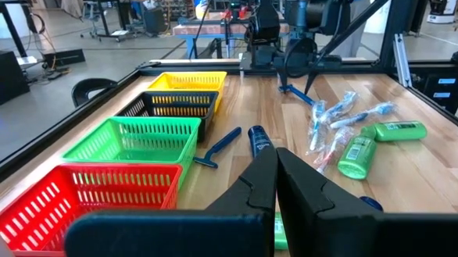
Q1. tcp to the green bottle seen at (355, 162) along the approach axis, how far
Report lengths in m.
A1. 0.200 metres more.

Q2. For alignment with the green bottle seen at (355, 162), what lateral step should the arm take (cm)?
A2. I'd say 12.7 centimetres right.

